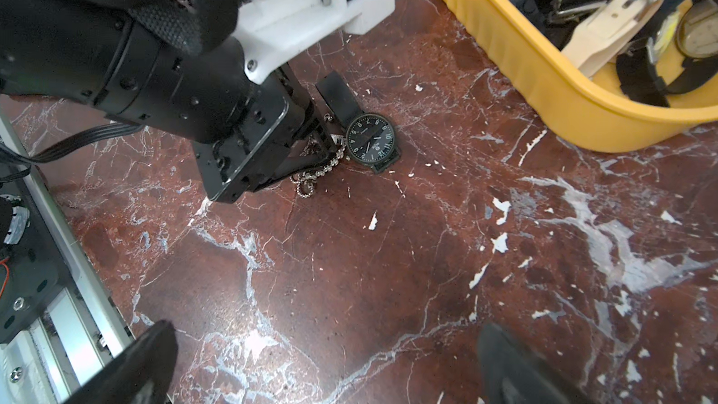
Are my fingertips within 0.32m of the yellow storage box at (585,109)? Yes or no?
yes
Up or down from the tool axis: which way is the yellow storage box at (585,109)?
up
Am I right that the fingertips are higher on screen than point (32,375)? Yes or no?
yes
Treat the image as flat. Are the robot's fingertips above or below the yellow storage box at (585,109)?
below
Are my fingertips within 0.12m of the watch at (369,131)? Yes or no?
no
